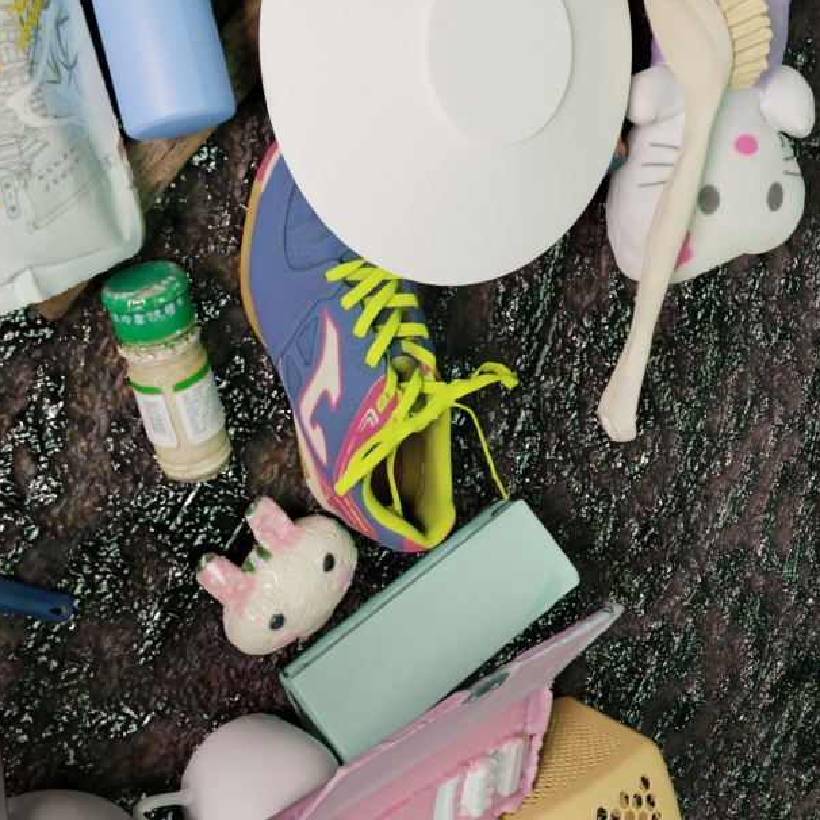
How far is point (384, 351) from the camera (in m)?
0.599
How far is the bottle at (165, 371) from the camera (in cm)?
60.2
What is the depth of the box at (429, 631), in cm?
77.3
